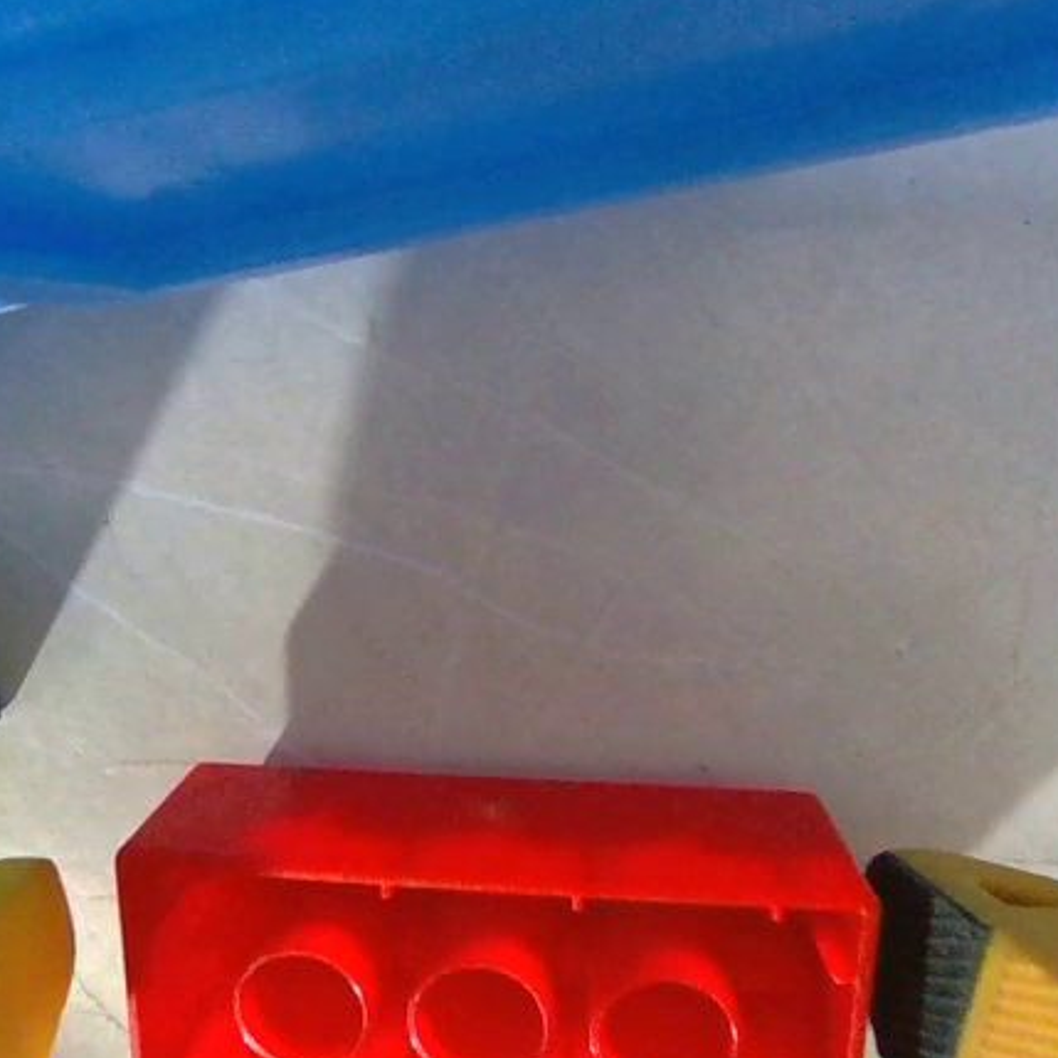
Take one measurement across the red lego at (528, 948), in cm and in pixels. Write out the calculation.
True size ≈ 6.4 cm
Opposite edges: (127, 948), (874, 948)
Size in the image = 874 - 127 = 747 px
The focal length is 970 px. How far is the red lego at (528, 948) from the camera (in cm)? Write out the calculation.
Distance = focal length * true size / size in the image = 970 * 6.4 / 747 = 8.3 cm
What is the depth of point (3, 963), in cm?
8.1
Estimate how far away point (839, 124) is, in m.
0.082
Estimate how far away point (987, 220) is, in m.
0.087
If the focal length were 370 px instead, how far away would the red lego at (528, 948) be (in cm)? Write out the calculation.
Distance = focal length * true size / size in the image = 370 * 6.4 / 747 = 3.2 cm
